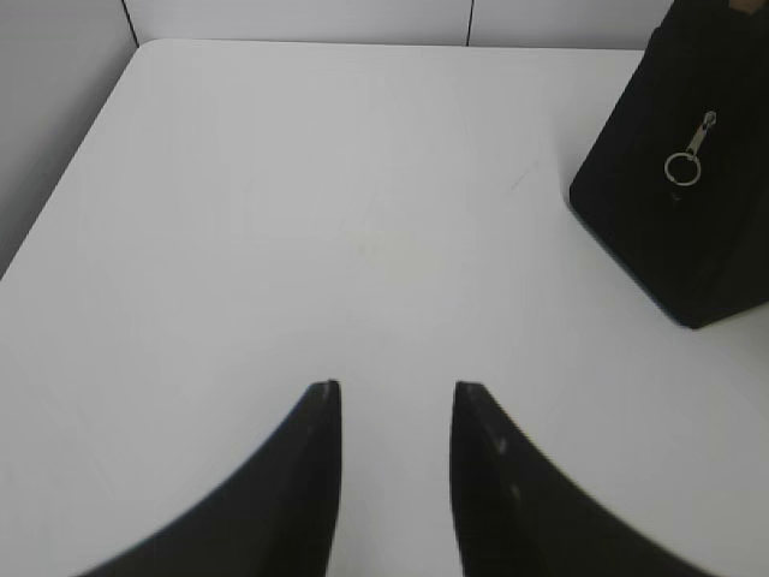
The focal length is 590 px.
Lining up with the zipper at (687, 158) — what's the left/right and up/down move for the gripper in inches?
right: 8.0 inches, up: 0.0 inches
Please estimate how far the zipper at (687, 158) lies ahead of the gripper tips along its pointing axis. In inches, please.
about 12.2 inches
